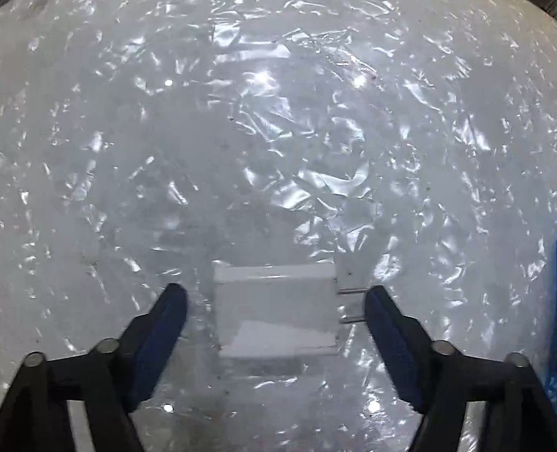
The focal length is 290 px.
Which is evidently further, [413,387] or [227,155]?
[227,155]

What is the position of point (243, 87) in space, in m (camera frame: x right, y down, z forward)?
(-0.019, -0.073, 0.139)

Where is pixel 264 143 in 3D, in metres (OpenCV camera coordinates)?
(-0.007, -0.040, 0.136)

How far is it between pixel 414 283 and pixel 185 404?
13.4 centimetres

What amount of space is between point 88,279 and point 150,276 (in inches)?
1.53

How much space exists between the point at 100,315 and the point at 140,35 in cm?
17.3

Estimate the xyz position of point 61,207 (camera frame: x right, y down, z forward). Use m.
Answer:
(-0.125, -0.009, 0.130)

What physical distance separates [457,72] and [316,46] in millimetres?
99

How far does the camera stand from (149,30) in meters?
0.141

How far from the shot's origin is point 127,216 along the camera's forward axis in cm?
13.1

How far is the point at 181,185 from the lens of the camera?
0.438 ft

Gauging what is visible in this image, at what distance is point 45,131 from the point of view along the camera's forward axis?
0.437ft

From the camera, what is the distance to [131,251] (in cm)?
13.0

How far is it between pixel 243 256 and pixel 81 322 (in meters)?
0.101

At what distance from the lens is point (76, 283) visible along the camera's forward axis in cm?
12.7

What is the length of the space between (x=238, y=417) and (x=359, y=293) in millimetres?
90

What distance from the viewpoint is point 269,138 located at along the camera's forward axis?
0.449 ft

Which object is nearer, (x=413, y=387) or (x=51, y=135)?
(x=413, y=387)

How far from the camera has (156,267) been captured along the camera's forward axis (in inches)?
5.11

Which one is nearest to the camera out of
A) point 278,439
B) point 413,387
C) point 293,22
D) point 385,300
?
point 413,387

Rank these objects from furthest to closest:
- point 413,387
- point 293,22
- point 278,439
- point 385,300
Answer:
point 293,22 → point 278,439 → point 385,300 → point 413,387

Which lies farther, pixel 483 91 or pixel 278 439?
pixel 483 91

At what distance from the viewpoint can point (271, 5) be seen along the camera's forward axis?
145 mm
